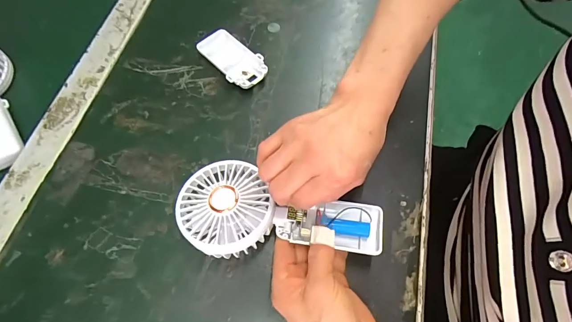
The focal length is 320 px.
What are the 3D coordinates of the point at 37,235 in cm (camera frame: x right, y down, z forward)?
(-24.5, 7.3, 31.7)

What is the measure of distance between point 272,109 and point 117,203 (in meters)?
0.197

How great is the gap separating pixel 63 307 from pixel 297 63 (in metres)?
0.355

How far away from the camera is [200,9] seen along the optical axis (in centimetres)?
45.4

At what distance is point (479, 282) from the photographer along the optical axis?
23.7 centimetres

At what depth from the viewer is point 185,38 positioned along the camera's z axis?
1.428 ft

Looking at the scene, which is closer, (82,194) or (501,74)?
(82,194)

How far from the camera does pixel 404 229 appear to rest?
1.071ft

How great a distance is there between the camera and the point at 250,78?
15.79 inches

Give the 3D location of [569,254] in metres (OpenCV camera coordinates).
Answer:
(0.162, 0.054, 0.184)

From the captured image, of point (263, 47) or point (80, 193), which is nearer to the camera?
point (80, 193)

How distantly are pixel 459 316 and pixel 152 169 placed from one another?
338 millimetres

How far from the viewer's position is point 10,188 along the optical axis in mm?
334

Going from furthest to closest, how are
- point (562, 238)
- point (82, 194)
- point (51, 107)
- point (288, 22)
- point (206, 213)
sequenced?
point (288, 22)
point (51, 107)
point (82, 194)
point (206, 213)
point (562, 238)

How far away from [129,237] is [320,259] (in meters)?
0.194

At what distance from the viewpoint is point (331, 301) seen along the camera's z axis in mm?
232

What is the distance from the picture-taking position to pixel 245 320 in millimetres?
290

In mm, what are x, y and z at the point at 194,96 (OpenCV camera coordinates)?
(-111, -79, 393)

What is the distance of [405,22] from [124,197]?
31.3 centimetres

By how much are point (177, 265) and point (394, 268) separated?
0.207m

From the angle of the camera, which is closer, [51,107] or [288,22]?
[51,107]

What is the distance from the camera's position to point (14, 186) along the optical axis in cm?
33.4

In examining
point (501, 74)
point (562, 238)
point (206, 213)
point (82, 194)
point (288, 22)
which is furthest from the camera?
point (501, 74)
